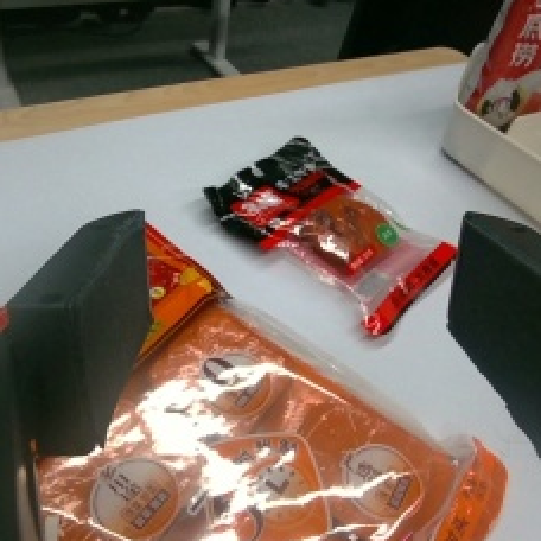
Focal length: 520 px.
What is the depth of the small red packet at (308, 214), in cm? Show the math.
Actual size ~ 15.4 cm
Edges: (245, 168), (419, 295)
Apparent size = sqrt((419 - 245)**2 + (295 - 168)**2) = 215 px
Depth = focal length * actual size / apparent size = 520 * 15.4 / 215 = 37.2 cm
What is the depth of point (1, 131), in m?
0.40
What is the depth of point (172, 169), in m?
0.39
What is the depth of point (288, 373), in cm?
25.8
